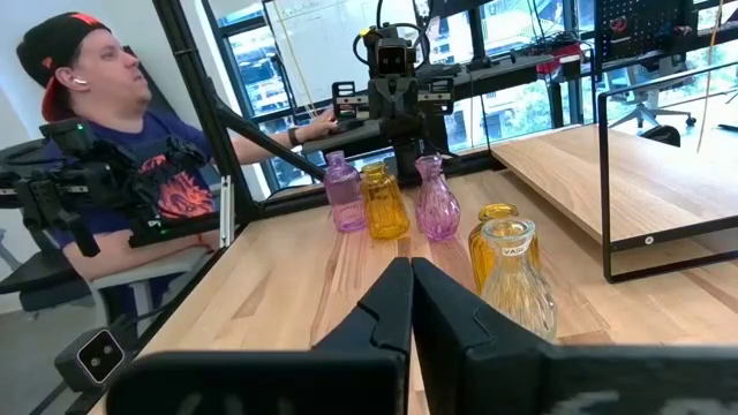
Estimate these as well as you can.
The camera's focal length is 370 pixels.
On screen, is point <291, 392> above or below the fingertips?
below

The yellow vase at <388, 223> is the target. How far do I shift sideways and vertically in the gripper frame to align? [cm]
right: 0.5 centimetres, then down: 15.9 centimetres

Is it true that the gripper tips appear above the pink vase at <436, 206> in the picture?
nope

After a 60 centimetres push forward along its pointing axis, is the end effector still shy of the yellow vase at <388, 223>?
nope

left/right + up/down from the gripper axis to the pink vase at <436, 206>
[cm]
right: 6.8 centimetres, then down: 11.9 centimetres

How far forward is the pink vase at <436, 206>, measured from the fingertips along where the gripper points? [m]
0.372 metres

